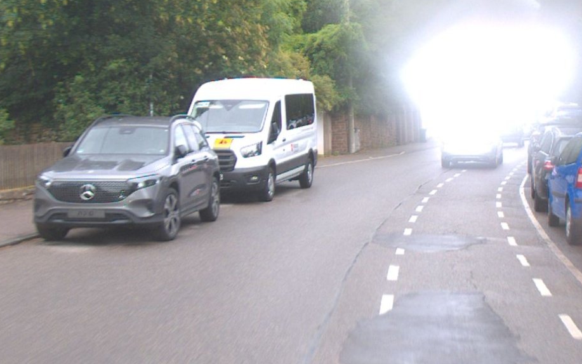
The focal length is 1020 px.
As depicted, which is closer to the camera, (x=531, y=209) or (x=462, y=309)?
(x=462, y=309)

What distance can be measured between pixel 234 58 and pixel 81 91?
499 cm

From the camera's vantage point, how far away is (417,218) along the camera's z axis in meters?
17.0

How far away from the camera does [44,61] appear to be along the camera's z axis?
27.6 m

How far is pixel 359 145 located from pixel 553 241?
120 ft

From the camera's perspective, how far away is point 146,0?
96.0 feet

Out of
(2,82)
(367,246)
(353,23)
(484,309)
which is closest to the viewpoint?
(484,309)

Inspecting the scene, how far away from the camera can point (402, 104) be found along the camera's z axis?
61986mm

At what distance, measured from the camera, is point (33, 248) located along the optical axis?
1381 centimetres

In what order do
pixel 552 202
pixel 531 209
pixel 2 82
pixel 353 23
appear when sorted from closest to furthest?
pixel 552 202 → pixel 531 209 → pixel 2 82 → pixel 353 23

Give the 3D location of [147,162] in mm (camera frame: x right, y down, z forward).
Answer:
(-1983, -262, 14465)

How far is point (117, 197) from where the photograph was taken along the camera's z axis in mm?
13554

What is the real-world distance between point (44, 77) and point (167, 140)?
1278cm

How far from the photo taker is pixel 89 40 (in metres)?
26.4

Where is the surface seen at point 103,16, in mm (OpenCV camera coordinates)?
(-4812, -4080, 26662)

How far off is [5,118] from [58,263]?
48.6 ft

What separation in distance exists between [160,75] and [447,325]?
72.4 ft

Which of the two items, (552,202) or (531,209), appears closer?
(552,202)

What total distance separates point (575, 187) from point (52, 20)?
47.9ft

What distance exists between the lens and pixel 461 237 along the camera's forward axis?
568 inches

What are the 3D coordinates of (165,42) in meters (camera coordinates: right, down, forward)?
(-3.29, -3.50, 27.22)

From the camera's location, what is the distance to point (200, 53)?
2819 cm

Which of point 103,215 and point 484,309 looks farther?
point 103,215
